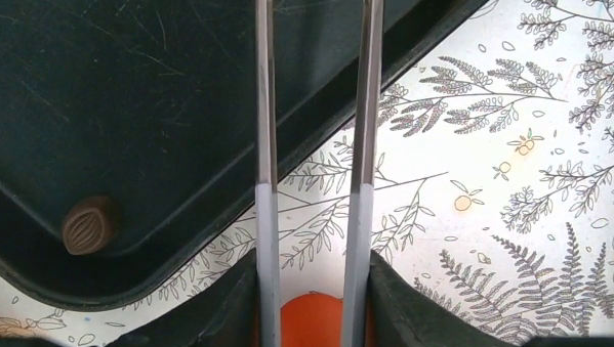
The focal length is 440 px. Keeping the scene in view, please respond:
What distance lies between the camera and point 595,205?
0.231 m

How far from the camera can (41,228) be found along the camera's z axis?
0.190 m

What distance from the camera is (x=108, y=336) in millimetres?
206

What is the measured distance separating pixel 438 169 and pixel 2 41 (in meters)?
0.193

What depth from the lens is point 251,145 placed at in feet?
0.649

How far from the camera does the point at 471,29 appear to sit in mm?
204

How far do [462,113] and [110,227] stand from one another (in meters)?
0.167

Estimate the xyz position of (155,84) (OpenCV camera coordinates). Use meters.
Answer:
(-0.063, -0.037, 0.188)

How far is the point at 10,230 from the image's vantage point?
7.13 inches

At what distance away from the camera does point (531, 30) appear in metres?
0.208

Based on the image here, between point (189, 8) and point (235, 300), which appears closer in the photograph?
point (235, 300)

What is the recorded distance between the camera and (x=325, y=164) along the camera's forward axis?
206 mm

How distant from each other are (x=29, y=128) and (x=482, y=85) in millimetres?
200

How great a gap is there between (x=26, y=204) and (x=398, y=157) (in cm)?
16.5

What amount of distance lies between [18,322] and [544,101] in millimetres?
270

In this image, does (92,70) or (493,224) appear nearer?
(92,70)

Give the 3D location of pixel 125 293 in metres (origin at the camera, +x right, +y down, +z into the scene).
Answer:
(-0.075, 0.050, 0.181)

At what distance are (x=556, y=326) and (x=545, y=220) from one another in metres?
0.066

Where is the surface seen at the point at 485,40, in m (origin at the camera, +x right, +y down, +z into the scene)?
(0.083, -0.062, 0.206)

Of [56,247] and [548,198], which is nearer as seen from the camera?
[56,247]

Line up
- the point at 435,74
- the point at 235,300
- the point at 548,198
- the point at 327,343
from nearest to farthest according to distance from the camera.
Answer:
the point at 235,300 < the point at 327,343 < the point at 435,74 < the point at 548,198

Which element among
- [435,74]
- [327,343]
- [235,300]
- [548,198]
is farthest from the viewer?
[548,198]

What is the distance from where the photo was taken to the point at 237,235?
0.676 ft
